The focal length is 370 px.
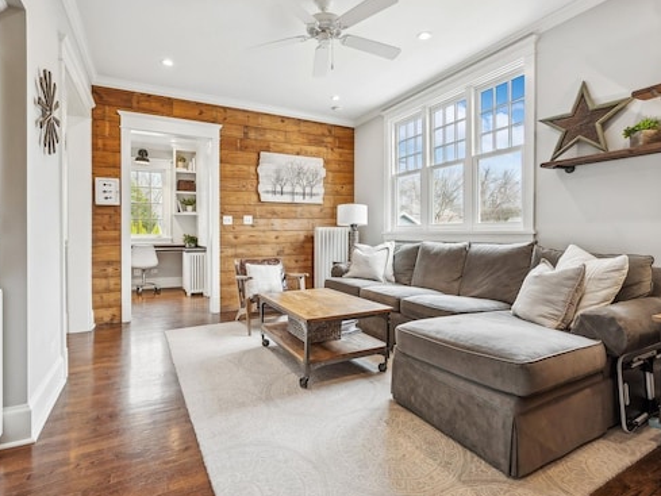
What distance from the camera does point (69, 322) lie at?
12.7 feet

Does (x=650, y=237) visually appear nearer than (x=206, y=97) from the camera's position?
Yes

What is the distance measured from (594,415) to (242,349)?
8.29 feet

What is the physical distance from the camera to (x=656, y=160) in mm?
2506

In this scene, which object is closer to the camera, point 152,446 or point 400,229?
point 152,446

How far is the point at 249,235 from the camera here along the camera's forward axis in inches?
199

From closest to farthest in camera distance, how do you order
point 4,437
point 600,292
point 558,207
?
point 4,437
point 600,292
point 558,207

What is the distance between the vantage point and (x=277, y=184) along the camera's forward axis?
203 inches

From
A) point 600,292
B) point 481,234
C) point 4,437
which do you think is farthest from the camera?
point 481,234

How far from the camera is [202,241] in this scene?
677cm

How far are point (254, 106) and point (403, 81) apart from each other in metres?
1.97

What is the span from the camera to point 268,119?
16.7ft

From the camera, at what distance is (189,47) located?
3.45 meters

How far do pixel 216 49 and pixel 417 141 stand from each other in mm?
2561

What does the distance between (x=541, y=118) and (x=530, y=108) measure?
0.13 meters

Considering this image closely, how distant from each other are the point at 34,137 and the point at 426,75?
3.64m

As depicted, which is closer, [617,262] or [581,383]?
[581,383]

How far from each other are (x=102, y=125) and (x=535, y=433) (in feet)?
15.7

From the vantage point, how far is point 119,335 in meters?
3.77

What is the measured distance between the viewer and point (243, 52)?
352cm

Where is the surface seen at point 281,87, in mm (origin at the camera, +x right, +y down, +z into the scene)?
(-581, -1913, 4399)

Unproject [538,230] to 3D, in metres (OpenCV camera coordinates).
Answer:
(1.82, -0.16, 3.30)

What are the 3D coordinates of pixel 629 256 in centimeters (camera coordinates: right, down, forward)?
(200, 5, 254)
